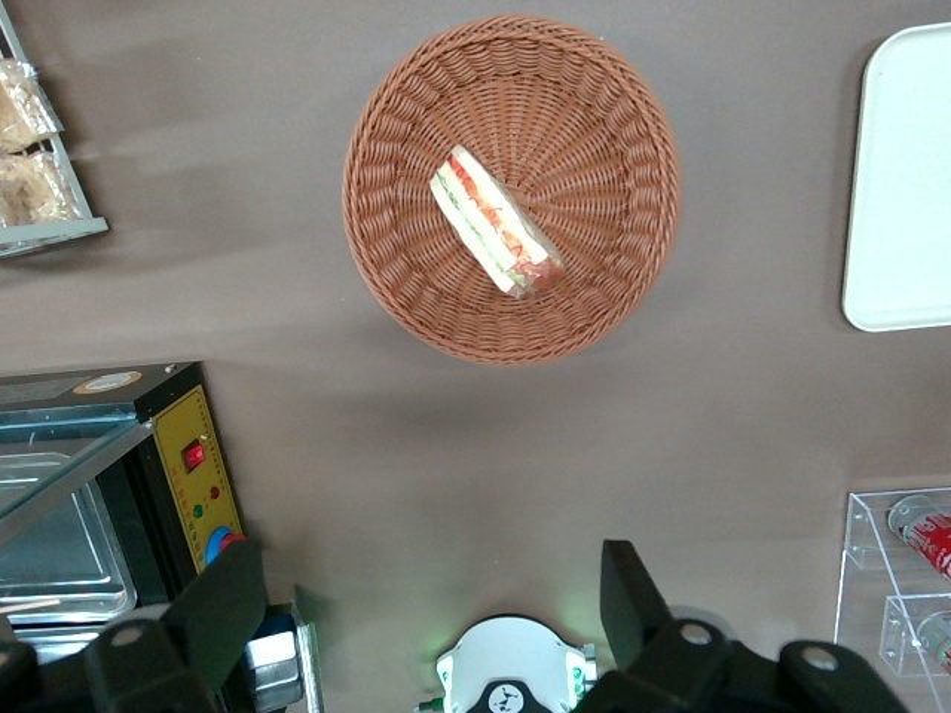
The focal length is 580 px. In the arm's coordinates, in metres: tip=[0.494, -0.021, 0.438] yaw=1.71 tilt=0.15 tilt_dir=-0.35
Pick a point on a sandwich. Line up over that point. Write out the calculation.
Sandwich: at (494, 223)
Where the gripper would land: (495, 288)
Gap right in the picture ~ 0.004 m
Gap up in the picture ~ 0.069 m
Picture right, in the arm's axes = (cos(yaw), sin(yaw)) = (cos(1.71), sin(1.71)) = (-0.139, 0.990)
Picture up, in the arm's axes = (-sin(yaw), cos(yaw)) = (-0.990, -0.139)
Move = gap right * picture right + gap up * picture up = 0.004 * (-0.139, 0.990) + 0.069 * (-0.990, -0.139) = (-0.069, -0.006) m
Goal = tip + move = (0.494, -0.021) + (-0.069, -0.006) = (0.425, -0.027) m
Distance to move = sqrt((-0.069)**2 + (-0.006)**2) = 0.069 m
Lined up before the move (within 0.02 m)? 0.069 >= 0.02, so no
